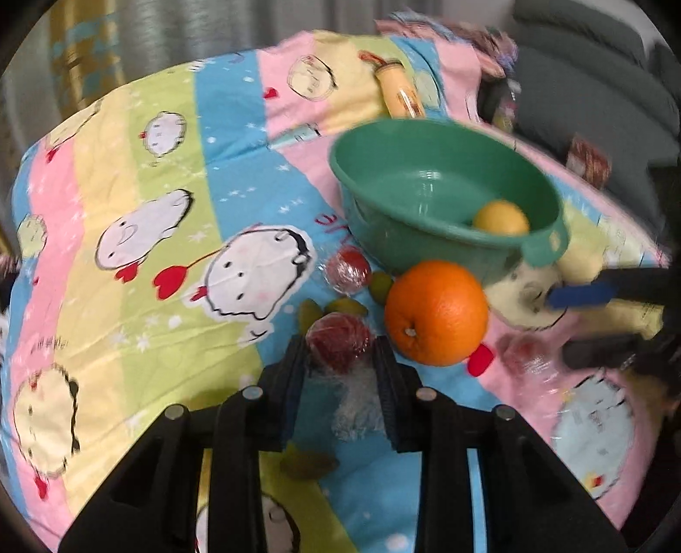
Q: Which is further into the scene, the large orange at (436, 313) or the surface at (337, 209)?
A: The surface at (337, 209).
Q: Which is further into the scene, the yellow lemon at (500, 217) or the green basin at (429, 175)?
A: The green basin.
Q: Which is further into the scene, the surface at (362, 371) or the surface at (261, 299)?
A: The surface at (261, 299).
